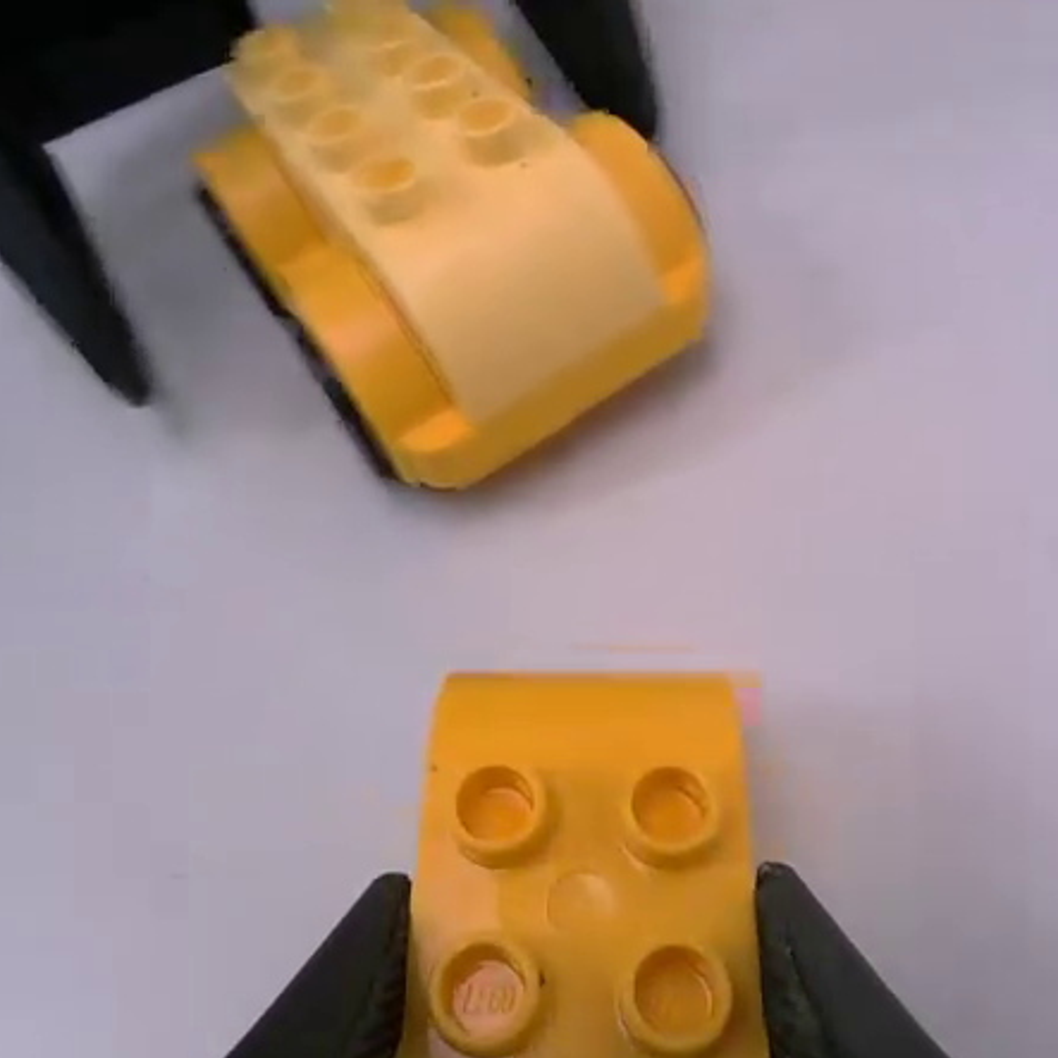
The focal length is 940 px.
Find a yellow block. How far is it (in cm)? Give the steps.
Position in the image: (583, 997)
Edge pixels: (411, 911), (751, 911)
Apparent size = 751 - 411 = 340 px
True size ≈ 3.1 cm
Distance = focal length * true size / apparent size = 940 * 3.1 / 340 = 8.6 cm
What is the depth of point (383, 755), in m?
0.132
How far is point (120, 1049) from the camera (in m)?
0.119
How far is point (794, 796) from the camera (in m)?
0.117
